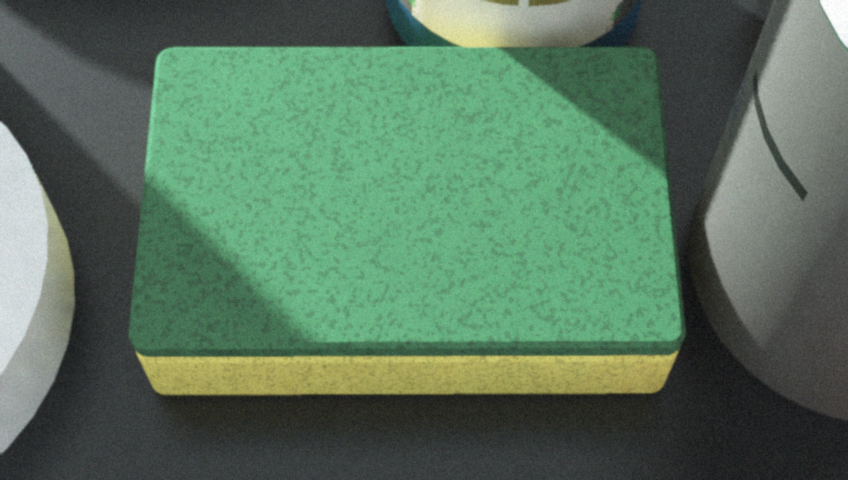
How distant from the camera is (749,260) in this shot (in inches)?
10.09

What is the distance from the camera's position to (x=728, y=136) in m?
0.258

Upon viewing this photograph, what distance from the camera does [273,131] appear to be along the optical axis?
0.282 metres

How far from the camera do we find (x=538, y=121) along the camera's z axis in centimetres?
28.3

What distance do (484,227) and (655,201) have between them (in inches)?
1.37

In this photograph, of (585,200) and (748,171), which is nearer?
(748,171)

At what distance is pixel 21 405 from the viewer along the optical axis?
27.5cm

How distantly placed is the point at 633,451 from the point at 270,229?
0.086 metres

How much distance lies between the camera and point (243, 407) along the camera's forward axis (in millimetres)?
283

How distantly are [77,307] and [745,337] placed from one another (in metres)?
0.140

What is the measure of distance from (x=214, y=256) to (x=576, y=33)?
0.311 ft

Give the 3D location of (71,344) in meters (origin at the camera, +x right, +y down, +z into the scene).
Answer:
(-0.075, 0.022, 0.290)

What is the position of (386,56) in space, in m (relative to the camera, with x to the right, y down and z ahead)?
(-0.008, -0.039, 0.290)

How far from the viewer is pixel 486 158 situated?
279 millimetres

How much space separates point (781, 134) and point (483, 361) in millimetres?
75

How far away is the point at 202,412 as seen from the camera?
0.928 feet

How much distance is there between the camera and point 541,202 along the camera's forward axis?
0.274m

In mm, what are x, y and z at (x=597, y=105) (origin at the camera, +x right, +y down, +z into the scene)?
(36, -28, 285)
